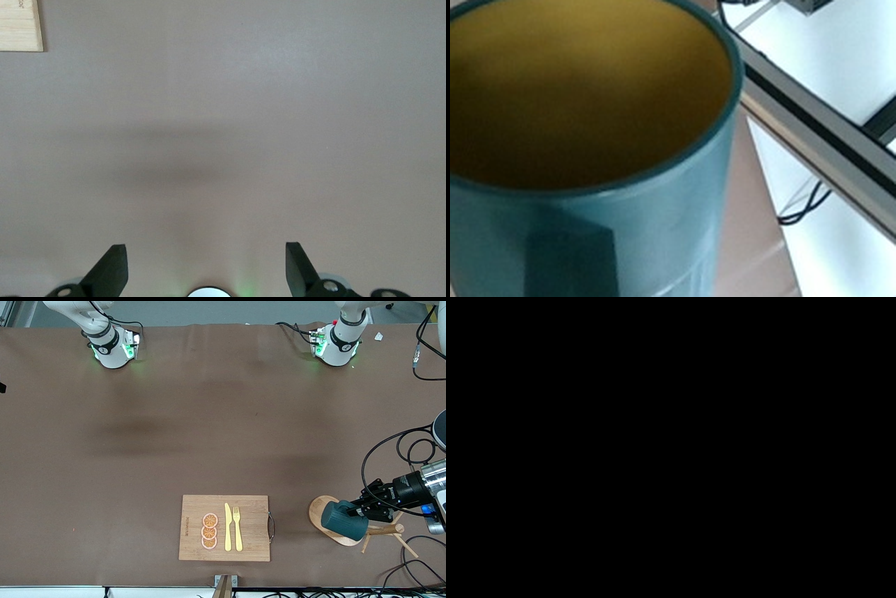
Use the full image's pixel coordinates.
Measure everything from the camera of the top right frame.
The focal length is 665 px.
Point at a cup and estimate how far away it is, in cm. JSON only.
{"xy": [567, 125], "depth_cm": 19.2}
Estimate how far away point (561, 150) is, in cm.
19.6
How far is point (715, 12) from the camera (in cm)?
60.6
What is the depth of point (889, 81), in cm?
91.8
